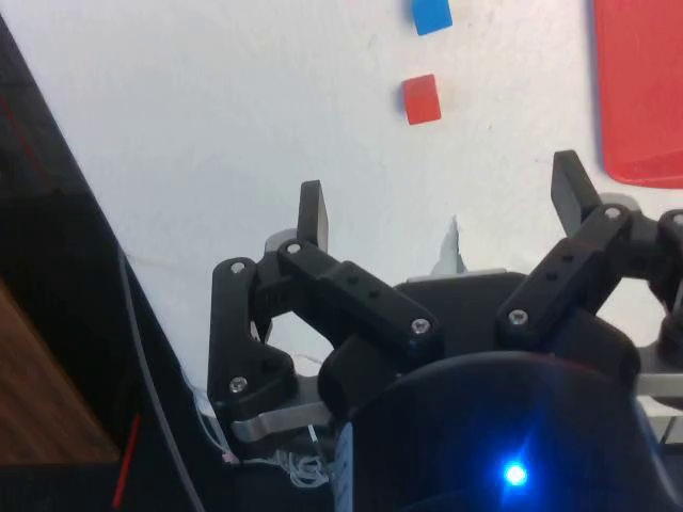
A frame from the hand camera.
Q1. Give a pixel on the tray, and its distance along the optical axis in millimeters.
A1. (x=639, y=96), 569 millimetres

